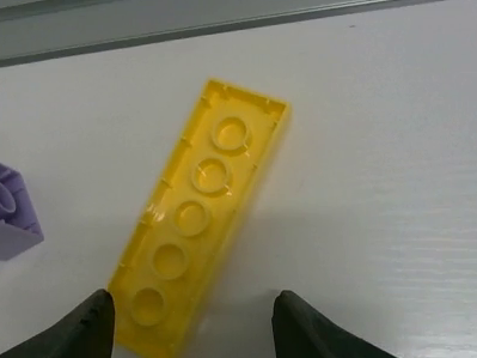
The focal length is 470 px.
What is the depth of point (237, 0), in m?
0.198
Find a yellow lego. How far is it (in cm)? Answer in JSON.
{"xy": [176, 250], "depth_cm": 15.7}
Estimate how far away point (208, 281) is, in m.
0.154
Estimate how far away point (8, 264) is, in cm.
18.0
